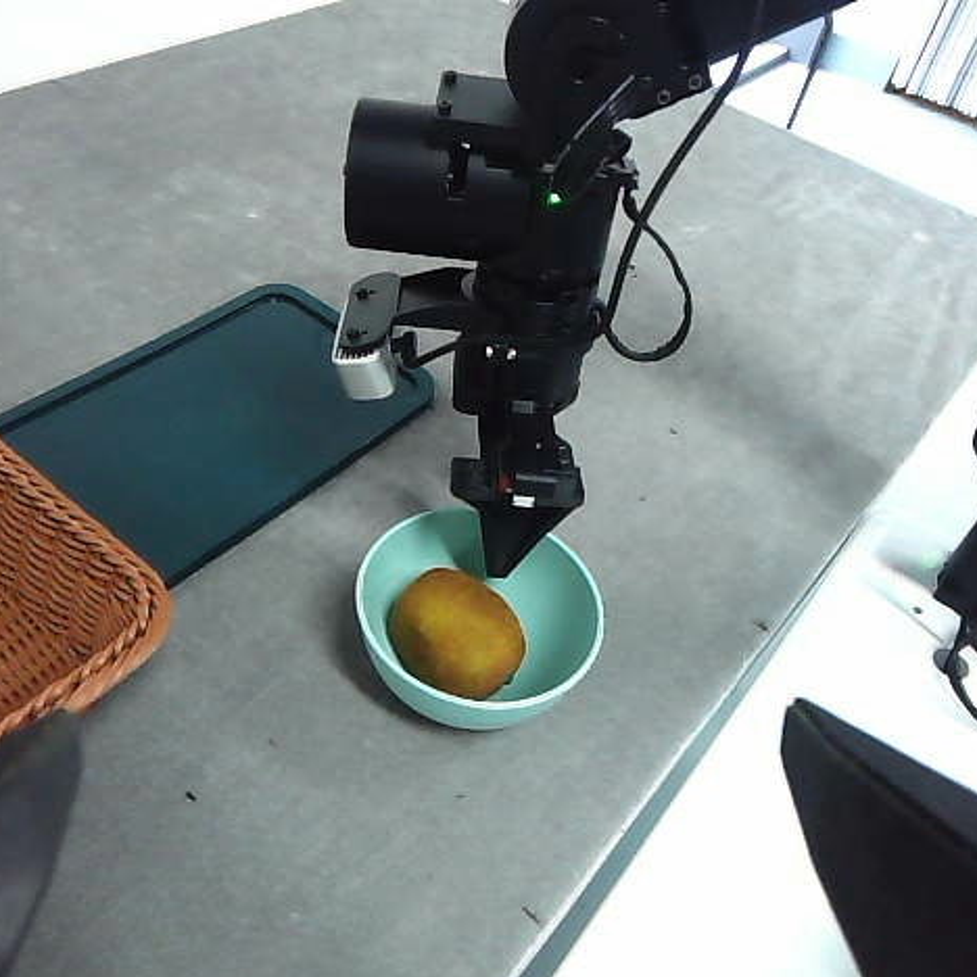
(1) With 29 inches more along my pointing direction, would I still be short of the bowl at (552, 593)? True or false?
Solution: False
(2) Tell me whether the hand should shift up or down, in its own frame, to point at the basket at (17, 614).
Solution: Down
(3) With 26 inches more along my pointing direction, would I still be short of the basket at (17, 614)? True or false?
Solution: False
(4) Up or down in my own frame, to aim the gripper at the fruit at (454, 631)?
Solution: Down
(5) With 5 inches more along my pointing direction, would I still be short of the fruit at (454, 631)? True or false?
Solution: True
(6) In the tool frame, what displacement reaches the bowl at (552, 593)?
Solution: Right by 2.3 inches, down by 5.7 inches, forward by 13.3 inches
